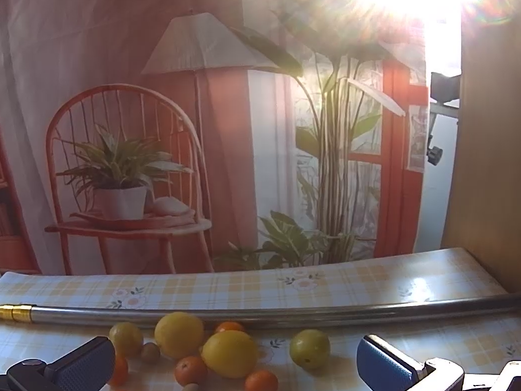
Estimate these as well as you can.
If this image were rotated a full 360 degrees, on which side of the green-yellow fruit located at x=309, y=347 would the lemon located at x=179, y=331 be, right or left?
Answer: left
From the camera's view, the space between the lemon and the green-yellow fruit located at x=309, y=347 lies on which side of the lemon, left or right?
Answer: right
